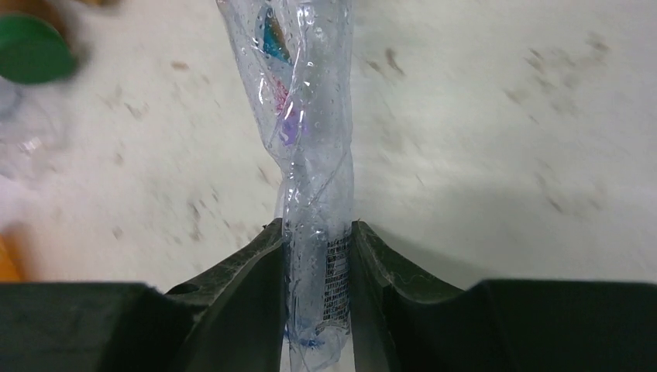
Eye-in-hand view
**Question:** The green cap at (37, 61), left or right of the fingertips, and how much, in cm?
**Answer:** left by 17.7

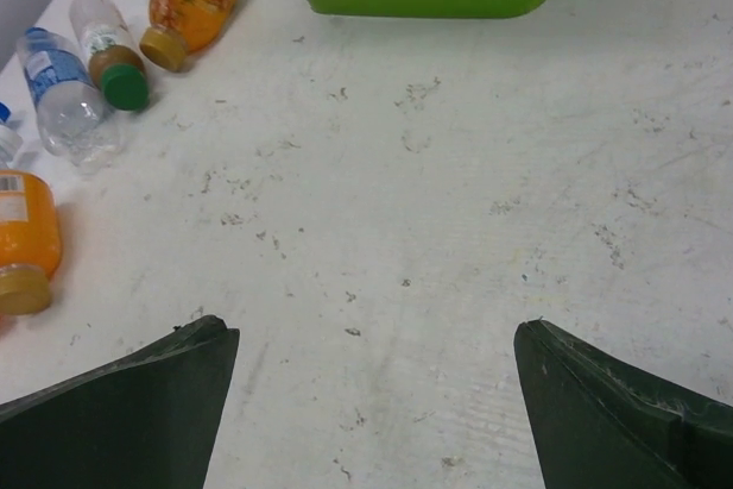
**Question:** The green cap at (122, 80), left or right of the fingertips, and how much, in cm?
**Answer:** left by 23.8

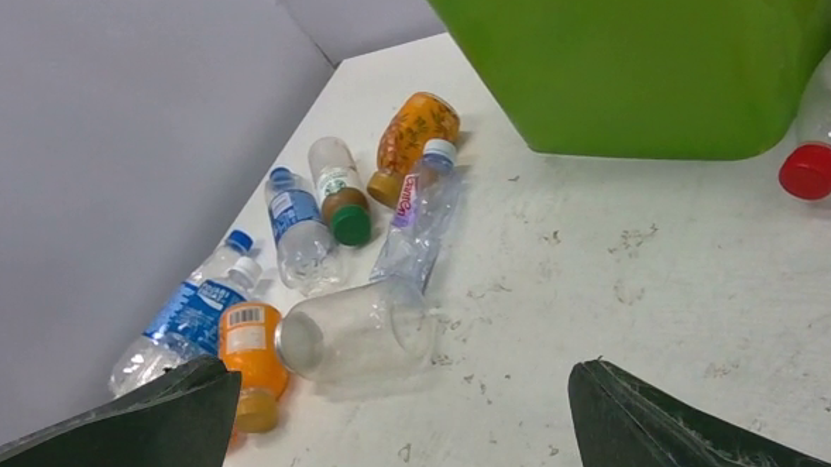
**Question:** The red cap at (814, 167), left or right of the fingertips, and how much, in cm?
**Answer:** right by 23.8

